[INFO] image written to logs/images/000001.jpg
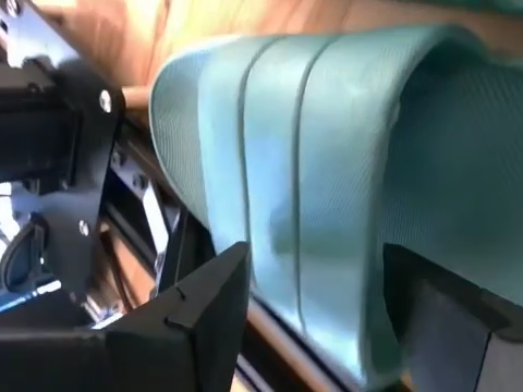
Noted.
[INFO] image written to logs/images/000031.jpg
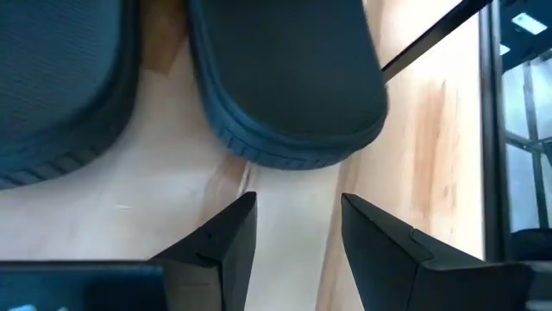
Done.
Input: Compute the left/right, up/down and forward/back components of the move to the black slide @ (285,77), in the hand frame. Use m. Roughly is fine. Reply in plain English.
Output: 0.01 metres left, 0.05 metres up and 0.01 metres forward, gripper frame.
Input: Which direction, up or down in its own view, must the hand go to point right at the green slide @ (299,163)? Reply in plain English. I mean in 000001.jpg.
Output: Head up to aim at the green slide @ (299,163).
